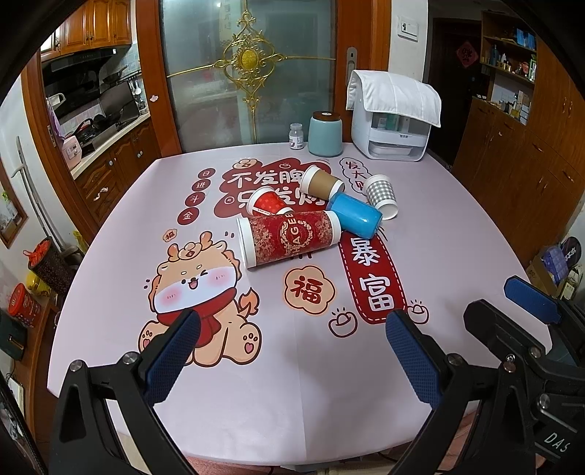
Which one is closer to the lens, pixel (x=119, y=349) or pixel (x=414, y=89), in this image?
Weighing pixel (x=119, y=349) against pixel (x=414, y=89) for camera distance, the nearer is pixel (x=119, y=349).
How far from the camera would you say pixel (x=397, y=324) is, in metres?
The depth of pixel (x=397, y=324) is 0.099 meters.
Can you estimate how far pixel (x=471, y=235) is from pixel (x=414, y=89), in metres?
A straight line from pixel (x=414, y=89) to pixel (x=471, y=235) would be 0.477 meters long.
